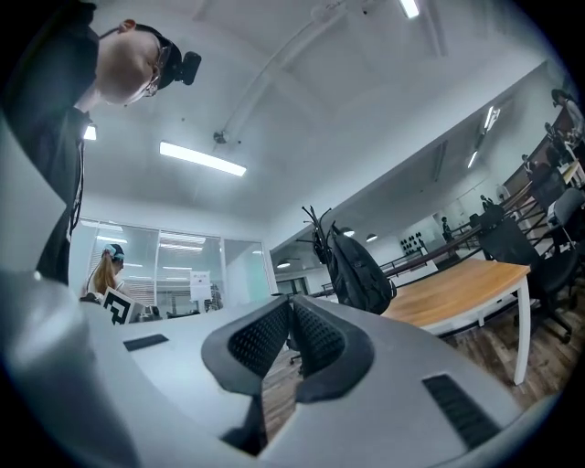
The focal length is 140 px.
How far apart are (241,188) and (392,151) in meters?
2.868

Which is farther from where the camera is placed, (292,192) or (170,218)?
(292,192)

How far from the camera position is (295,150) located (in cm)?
262.8

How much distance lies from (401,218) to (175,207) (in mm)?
6739

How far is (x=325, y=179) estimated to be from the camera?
2281 millimetres

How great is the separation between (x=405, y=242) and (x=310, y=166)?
536.1cm

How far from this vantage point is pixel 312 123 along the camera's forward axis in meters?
2.198

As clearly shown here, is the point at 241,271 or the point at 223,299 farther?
the point at 241,271

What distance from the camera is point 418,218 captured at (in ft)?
13.811

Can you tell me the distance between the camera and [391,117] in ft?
4.854

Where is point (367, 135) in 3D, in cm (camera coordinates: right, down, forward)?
(114.5, -147.9, 176.6)

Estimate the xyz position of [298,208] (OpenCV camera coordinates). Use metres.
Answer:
(0.075, -0.420, 2.675)

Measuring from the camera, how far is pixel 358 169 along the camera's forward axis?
1852 mm

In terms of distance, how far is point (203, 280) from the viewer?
1.905 metres

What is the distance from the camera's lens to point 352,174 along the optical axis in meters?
1.925

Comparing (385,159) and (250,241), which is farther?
(250,241)

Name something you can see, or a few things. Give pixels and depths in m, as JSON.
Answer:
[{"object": "backpack", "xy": [357, 272], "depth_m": 0.664}]

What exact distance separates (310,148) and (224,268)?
2858 mm
